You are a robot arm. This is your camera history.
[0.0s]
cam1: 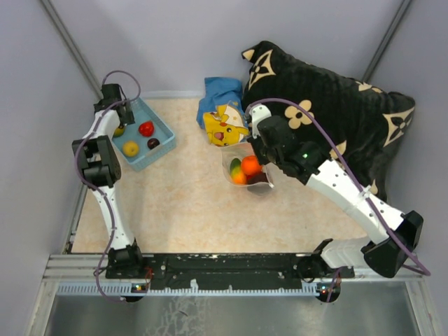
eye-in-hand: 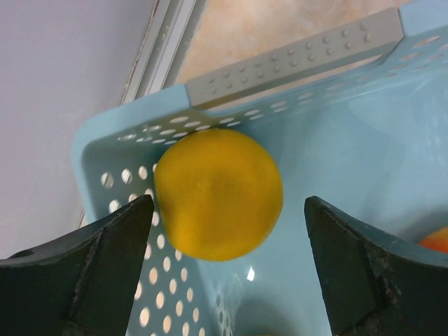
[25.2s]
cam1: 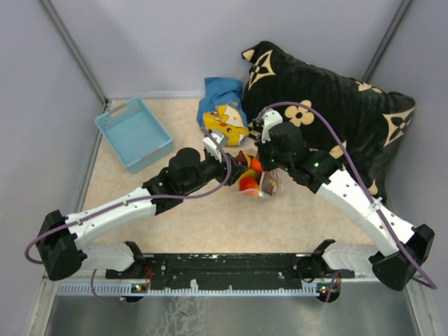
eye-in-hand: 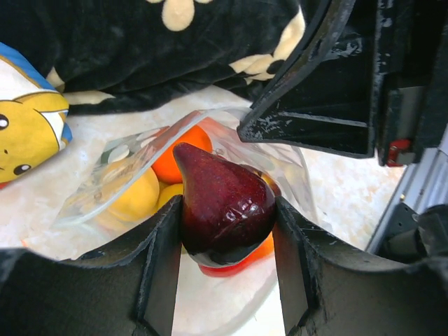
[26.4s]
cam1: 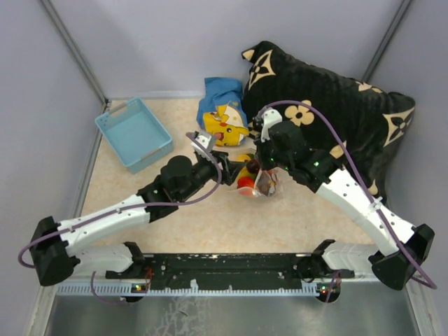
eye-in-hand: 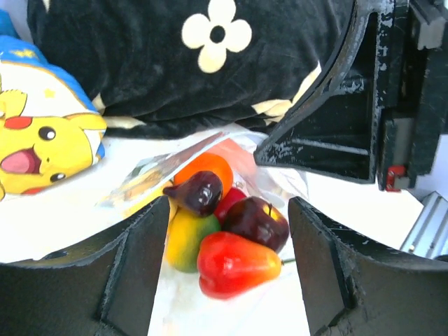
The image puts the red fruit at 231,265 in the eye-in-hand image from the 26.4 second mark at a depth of twenty-four centimetres.
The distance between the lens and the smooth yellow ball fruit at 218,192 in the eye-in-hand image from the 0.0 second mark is thirteen centimetres.
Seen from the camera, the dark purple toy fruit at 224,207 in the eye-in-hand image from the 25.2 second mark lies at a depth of twelve centimetres.
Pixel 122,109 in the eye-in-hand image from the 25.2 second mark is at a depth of forty-three centimetres.
